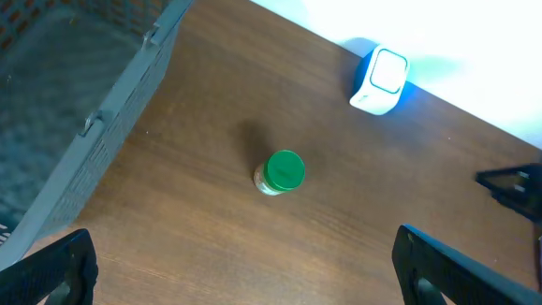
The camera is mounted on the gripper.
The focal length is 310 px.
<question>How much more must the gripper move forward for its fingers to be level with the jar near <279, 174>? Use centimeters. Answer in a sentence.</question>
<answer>The forward offset of the jar near <279, 174> from the gripper's fingertips along the gripper's axis is 34.4 cm.</answer>
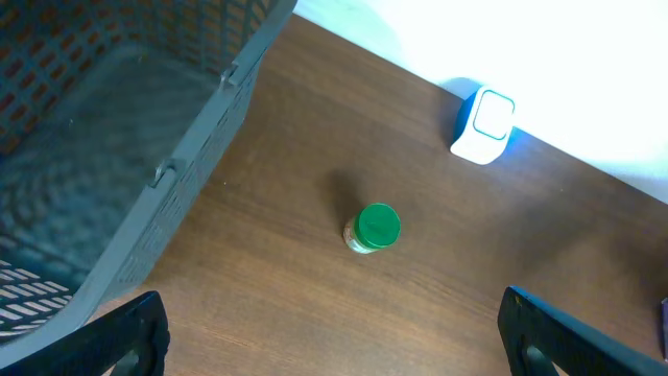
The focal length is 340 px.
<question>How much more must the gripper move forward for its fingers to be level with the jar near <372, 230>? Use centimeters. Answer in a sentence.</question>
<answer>The forward offset of the jar near <372, 230> from the gripper's fingertips along the gripper's axis is 34.4 cm.</answer>
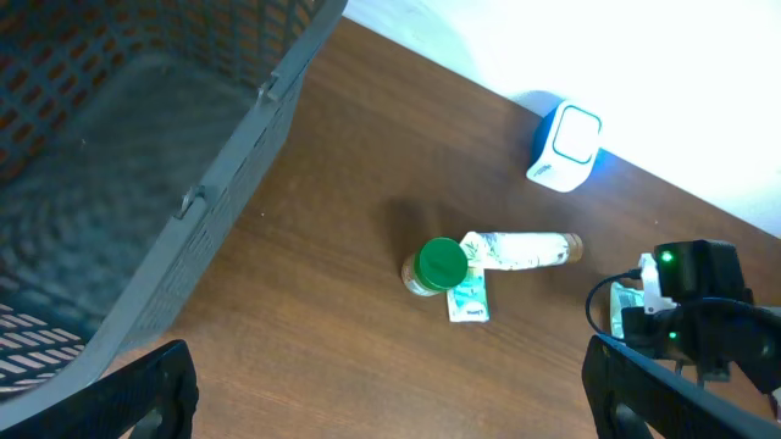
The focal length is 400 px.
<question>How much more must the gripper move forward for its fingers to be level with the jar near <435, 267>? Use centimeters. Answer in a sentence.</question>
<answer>The forward offset of the jar near <435, 267> from the gripper's fingertips along the gripper's axis is 35.3 cm.</answer>
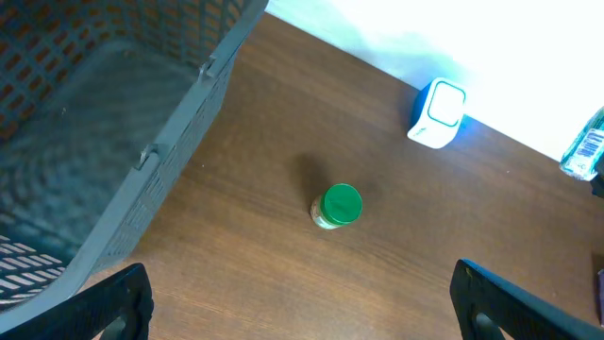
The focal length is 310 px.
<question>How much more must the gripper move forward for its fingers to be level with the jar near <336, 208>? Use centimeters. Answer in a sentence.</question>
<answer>The forward offset of the jar near <336, 208> from the gripper's fingertips along the gripper's axis is 34.4 cm.</answer>
